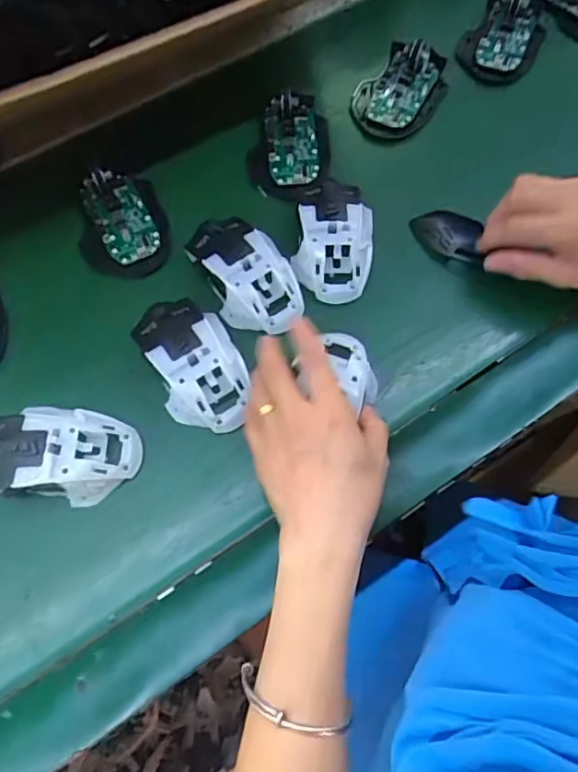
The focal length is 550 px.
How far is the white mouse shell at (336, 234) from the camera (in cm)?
45.7
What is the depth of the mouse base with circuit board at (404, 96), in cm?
53.5
